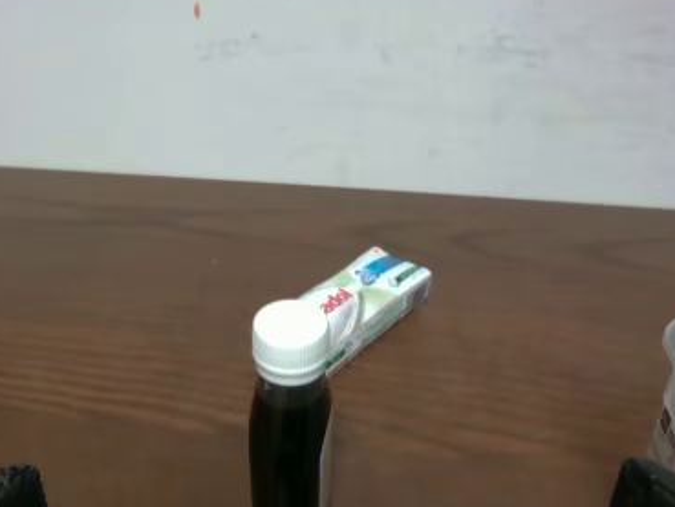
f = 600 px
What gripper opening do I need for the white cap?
I'd say 2.9cm.

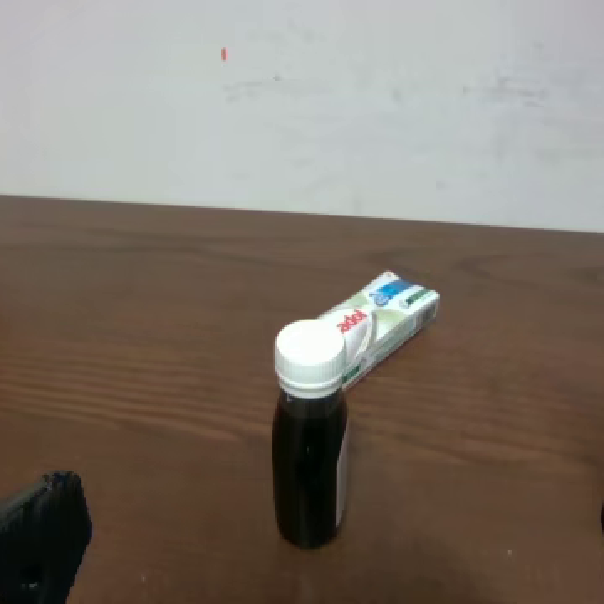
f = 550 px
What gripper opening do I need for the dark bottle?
I'd say 3.4cm.

